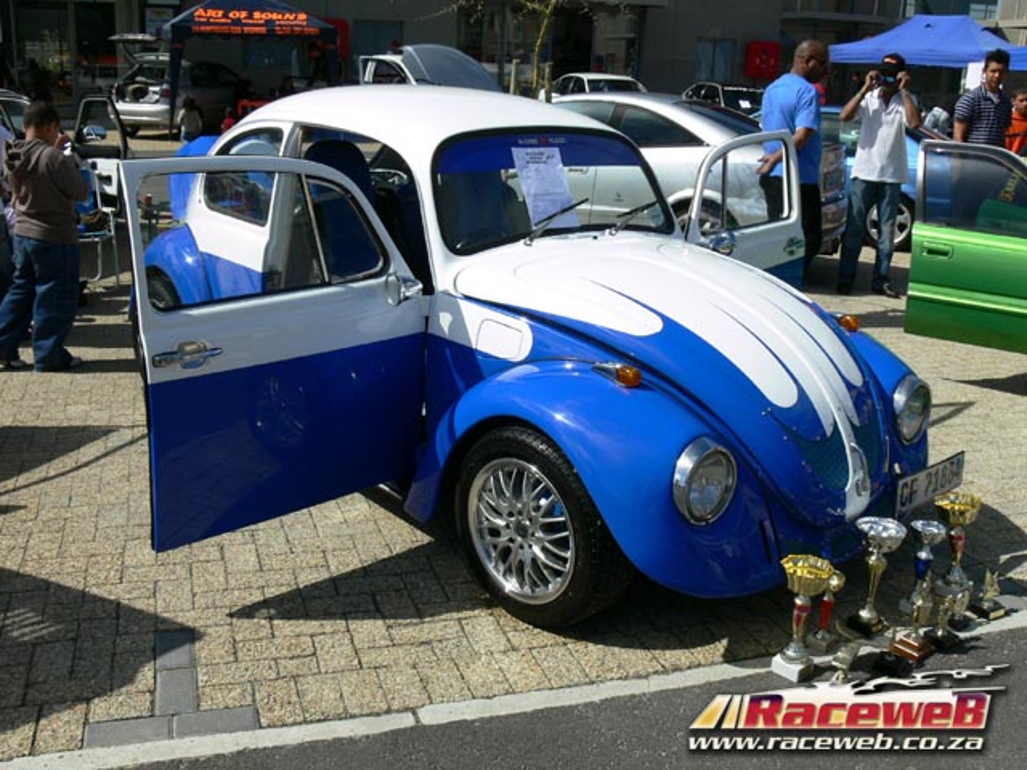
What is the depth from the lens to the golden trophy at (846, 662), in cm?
282.7
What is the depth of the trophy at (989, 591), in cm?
321.9
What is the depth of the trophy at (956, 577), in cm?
325.5
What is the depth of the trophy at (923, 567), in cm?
319.6
